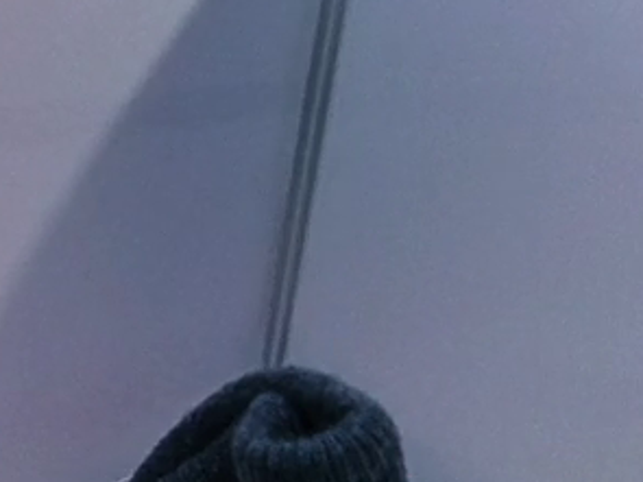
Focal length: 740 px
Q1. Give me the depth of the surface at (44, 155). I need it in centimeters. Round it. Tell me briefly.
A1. That's 68 cm.

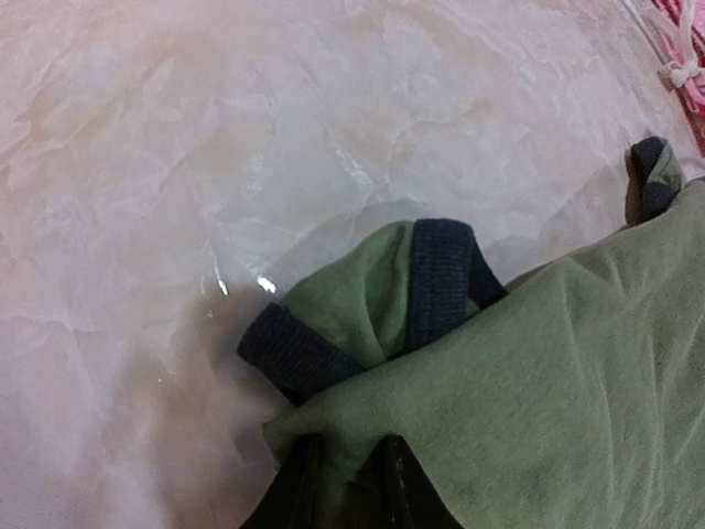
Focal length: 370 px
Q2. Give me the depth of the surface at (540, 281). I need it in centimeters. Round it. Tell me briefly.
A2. That's 12 cm.

